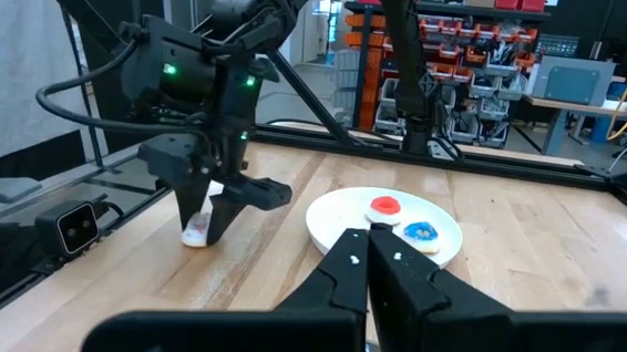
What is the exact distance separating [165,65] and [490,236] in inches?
16.94

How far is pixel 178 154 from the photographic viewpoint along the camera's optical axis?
333 mm

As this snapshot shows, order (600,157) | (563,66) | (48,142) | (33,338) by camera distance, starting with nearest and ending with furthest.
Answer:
(33,338)
(563,66)
(48,142)
(600,157)

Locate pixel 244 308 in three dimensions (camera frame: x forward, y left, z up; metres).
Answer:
(0.335, 0.063, -0.122)

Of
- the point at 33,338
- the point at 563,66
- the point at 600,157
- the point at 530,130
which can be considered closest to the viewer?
the point at 33,338

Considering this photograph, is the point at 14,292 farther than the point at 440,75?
No

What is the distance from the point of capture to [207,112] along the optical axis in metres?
0.364

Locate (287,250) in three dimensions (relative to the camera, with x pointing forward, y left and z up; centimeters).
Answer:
(41.8, 2.9, -8.6)

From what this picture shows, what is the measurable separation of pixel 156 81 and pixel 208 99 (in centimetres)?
6.0

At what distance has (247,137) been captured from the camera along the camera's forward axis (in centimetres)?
38.4

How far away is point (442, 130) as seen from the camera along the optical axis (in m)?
0.697

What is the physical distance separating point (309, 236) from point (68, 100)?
2480 millimetres

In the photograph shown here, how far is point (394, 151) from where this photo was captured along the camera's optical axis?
2.302ft

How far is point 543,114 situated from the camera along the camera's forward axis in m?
2.248

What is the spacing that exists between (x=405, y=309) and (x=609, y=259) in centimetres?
52.1

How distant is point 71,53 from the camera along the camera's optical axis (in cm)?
230.8

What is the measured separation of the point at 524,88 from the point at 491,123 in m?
0.256

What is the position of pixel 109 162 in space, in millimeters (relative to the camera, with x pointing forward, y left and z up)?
(2694, 1481, 100)

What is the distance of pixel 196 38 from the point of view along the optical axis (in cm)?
32.9

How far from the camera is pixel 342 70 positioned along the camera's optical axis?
102.66 inches

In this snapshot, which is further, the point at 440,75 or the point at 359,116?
the point at 359,116

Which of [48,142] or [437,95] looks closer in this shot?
[437,95]

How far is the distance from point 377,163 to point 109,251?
0.454 m
